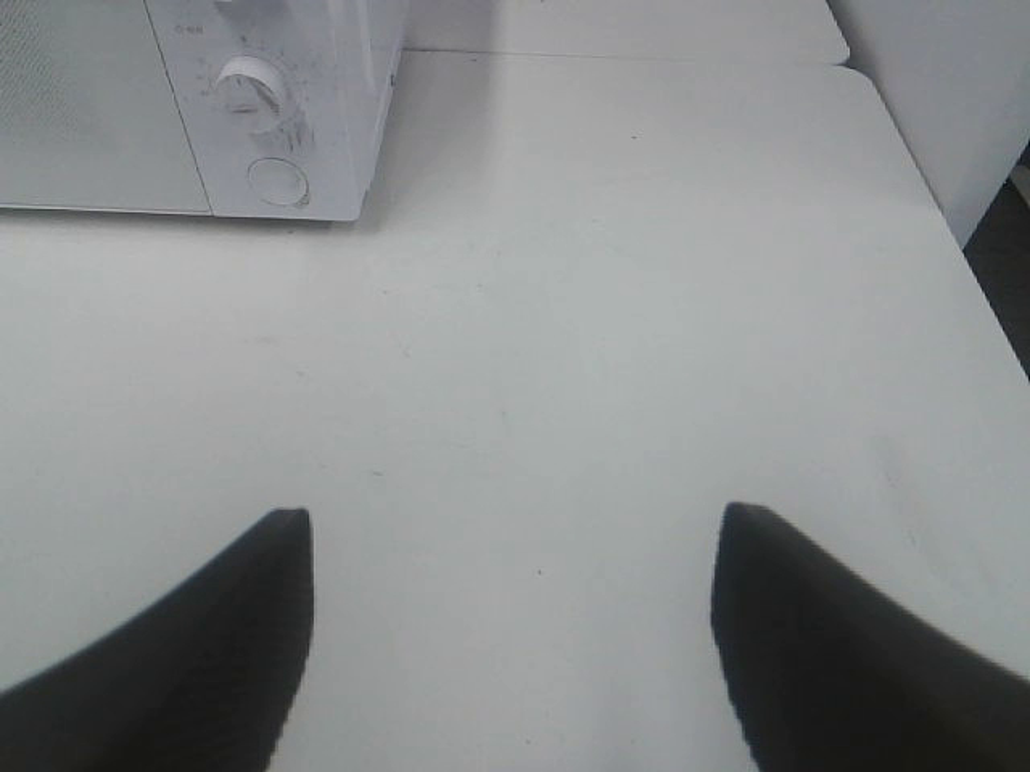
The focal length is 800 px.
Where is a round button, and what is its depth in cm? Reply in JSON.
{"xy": [277, 180], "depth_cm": 49.2}
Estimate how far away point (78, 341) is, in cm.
46.5
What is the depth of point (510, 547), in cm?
38.9
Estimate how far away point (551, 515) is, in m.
0.40
